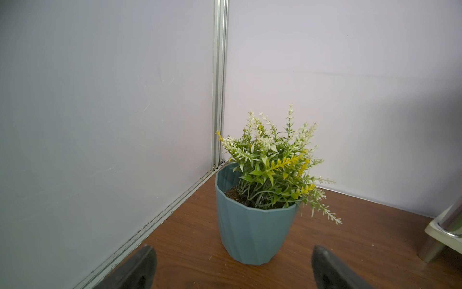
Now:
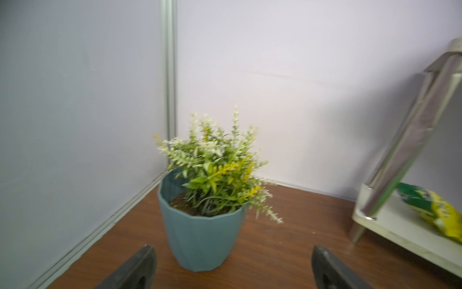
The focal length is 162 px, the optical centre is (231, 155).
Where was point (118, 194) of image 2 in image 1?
[174, 187]
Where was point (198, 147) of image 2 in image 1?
[255, 142]
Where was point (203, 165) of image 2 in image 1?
[260, 159]
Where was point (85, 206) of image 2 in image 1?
[151, 194]
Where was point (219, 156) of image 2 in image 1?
[275, 152]
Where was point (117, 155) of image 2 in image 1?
[175, 153]
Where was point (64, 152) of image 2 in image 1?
[141, 147]
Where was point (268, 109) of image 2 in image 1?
[316, 110]
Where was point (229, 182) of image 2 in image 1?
[284, 177]
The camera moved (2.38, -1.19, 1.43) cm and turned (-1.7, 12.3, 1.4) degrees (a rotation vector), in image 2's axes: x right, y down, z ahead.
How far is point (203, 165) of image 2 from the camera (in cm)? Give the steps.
Match in image 1: (260, 159)
Lens distortion: small
With the camera's turn undone = (260, 159) rotated by (1.7, -12.3, -1.4) degrees = (225, 154)
Parallax in x = 225 - 203 = 22 px
Pixels from centre = 225 - 231 = -6 px
Depth = (focal length × move right - pixels from centre × move ahead) / parallax = (162 × 2.38 - (-6) × 1.43) / 22 = (385.56 - (-8.58)) / 22 = 394.14 / 22 = 17.9 cm
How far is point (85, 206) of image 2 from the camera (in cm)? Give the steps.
Match in image 1: (151, 194)
Lens distortion: small
With the camera's turn undone = (151, 194) rotated by (1.7, -12.3, -1.4) degrees = (104, 197)
Parallax in x = 104 - 85 = 19 px
Pixels from centre = 104 - 231 = -127 px
Depth = (focal length × move right - pixels from centre × move ahead) / parallax = (162 × 2.38 - (-127) × 1.43) / 19 = (385.56 - (-181.61)) / 19 = 567.17 / 19 = 29.9 cm
